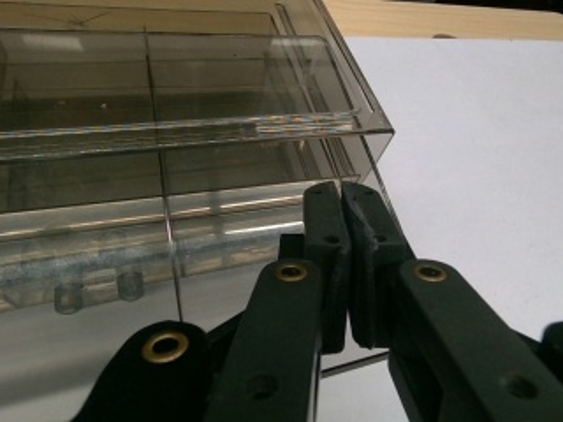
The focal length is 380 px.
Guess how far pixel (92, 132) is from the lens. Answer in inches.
4.6
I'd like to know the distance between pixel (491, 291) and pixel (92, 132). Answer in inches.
9.1
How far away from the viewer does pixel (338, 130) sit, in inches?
5.3
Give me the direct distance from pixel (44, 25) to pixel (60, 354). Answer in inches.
6.5
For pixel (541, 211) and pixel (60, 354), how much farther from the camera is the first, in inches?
3.7
